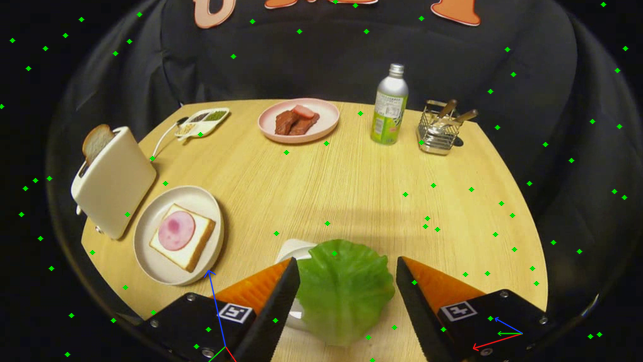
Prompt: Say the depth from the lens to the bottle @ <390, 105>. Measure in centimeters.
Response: 34.8 centimeters

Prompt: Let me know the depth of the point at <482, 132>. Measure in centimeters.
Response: 44.6 centimeters

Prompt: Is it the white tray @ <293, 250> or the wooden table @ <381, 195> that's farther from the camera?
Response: The wooden table

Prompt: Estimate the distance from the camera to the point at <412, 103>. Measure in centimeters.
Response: 59.5 centimeters

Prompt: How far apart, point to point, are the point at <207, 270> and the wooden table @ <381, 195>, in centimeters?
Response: 29.7 centimeters

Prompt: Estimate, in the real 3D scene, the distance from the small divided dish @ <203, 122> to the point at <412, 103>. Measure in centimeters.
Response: 66.8 centimeters

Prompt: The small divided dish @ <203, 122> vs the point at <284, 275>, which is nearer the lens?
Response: The point at <284, 275>

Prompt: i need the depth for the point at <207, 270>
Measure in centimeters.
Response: 23.0 centimeters

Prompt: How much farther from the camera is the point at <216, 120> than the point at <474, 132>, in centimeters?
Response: 7.9 centimeters

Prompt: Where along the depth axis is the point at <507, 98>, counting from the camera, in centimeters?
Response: 42.9 centimeters

